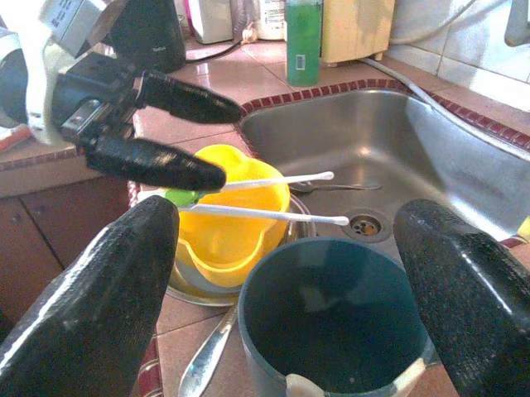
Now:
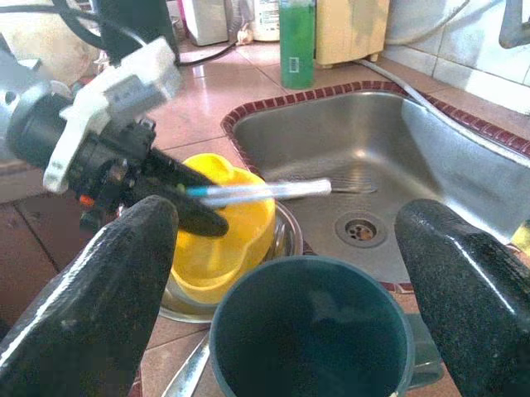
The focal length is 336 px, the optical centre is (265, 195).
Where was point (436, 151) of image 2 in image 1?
[440, 149]
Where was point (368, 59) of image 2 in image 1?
[373, 57]
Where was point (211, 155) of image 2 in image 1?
[224, 146]
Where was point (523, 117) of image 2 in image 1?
[527, 115]
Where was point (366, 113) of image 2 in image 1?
[371, 111]
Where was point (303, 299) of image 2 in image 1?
[320, 281]
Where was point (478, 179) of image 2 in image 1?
[482, 176]
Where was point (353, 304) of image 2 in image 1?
[369, 285]
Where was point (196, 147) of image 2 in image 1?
[205, 141]
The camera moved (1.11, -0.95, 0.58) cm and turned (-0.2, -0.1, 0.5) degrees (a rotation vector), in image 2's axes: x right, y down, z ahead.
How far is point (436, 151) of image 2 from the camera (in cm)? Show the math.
Same point in image 1: (440, 149)
Lens distortion: small
Without the rotation = (440, 149) rotated by (0.2, 0.1, -0.5) degrees = (440, 146)
Shift in y = 146 − 151 = -5 px, too small to triangulate
Depth ≈ 54.3 cm
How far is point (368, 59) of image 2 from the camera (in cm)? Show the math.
Same point in image 1: (373, 57)
Lens distortion: small
Without the rotation = (373, 57) rotated by (0.2, 0.1, -0.5) degrees = (373, 55)
Shift in x = 373 − 368 = 5 px, too small to triangulate
Depth ≈ 68.7 cm
